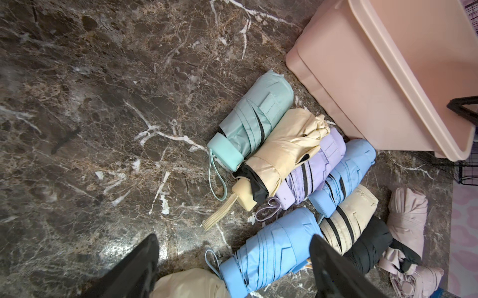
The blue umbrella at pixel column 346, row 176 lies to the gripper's right.
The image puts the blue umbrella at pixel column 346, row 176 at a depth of thirty centimetres.
